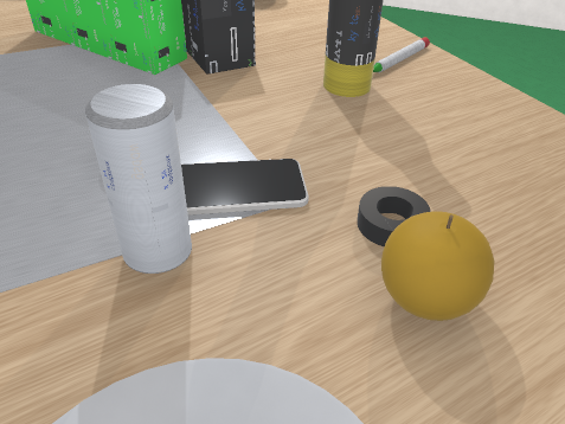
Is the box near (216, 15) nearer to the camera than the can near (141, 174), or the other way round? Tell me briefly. Closer: the can
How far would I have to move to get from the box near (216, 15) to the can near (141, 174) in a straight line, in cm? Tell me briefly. Around 35.3 centimetres.
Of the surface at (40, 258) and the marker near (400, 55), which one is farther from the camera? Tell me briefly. Looks like the marker near (400, 55).
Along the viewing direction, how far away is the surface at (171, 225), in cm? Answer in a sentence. It's about 38.1 centimetres away.
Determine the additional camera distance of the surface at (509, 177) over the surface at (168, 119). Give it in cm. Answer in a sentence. My estimate is 17.9 centimetres.
